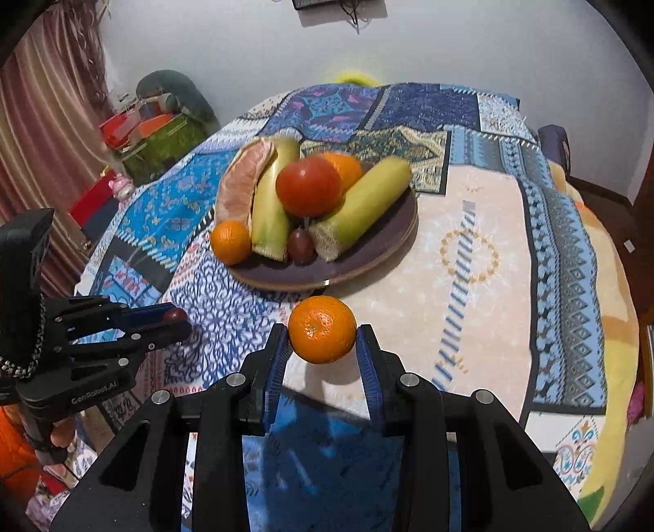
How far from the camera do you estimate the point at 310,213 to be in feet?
0.60

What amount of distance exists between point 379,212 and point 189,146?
1559mm

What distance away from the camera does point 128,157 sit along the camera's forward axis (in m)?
1.11

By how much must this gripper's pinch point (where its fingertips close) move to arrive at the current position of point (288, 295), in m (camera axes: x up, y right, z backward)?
(0.017, -0.026, -0.069)

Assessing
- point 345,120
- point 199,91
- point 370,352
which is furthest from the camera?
point 199,91

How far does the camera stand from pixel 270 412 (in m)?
0.07

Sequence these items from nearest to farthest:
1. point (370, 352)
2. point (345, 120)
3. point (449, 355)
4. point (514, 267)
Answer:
point (370, 352) < point (449, 355) < point (514, 267) < point (345, 120)

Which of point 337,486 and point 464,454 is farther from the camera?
point 337,486

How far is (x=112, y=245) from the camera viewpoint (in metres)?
0.31

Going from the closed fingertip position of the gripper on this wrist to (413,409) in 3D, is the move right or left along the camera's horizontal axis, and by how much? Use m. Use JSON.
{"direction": "right", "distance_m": 0.027}

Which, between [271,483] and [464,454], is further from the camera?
[271,483]

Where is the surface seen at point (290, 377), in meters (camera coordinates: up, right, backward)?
(-0.070, -0.020, -0.156)

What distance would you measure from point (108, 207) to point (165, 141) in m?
0.61

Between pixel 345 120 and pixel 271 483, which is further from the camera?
pixel 345 120

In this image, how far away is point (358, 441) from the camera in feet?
0.40

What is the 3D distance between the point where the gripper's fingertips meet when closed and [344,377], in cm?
3.8

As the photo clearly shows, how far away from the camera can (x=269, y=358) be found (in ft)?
0.30

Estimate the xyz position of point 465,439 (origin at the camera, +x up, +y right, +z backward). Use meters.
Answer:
(-0.053, 0.046, -0.056)

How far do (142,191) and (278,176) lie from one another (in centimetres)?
34.6

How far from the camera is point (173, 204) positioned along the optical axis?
12.60 inches

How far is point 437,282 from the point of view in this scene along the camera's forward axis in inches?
6.93

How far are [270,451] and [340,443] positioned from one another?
43 millimetres

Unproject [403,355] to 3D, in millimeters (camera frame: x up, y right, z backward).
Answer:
(-54, 54, -149)

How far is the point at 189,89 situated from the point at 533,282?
1.70 meters

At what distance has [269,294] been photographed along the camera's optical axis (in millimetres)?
205

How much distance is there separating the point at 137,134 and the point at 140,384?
1.46 m

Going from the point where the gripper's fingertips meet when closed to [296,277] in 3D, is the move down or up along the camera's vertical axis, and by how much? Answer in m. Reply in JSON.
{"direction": "up", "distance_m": 0.032}
